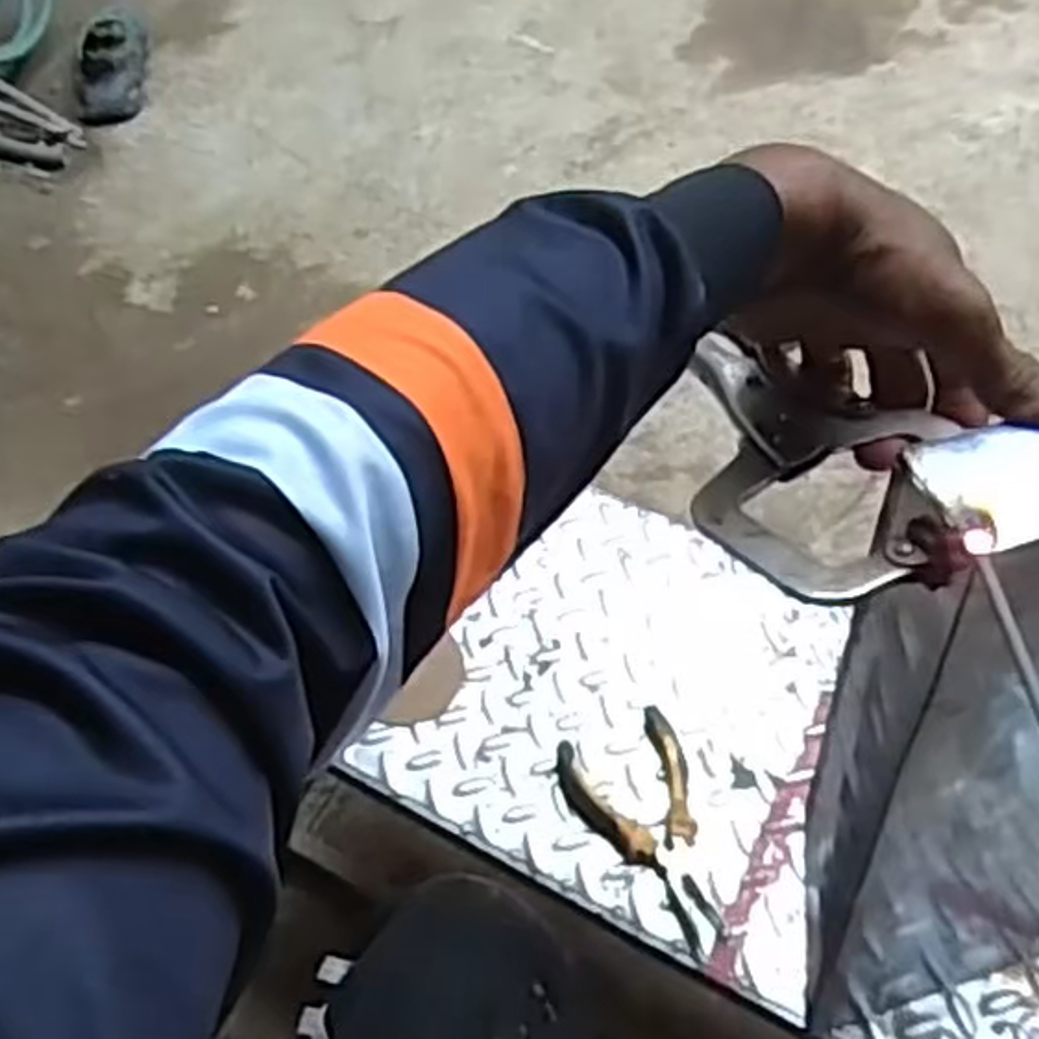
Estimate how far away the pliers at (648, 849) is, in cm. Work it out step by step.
Opposite edges: (561, 741), (702, 961)
Physical span across the view ≈ 16.7 cm
Span in the image = √((702 - 561)² + (961 - 741)²) = 261 px
Focal length ≈ 1180 px
Depth = focal length · physical span / span in the image = 1180 · 16.7 / 261 = 75.5 cm
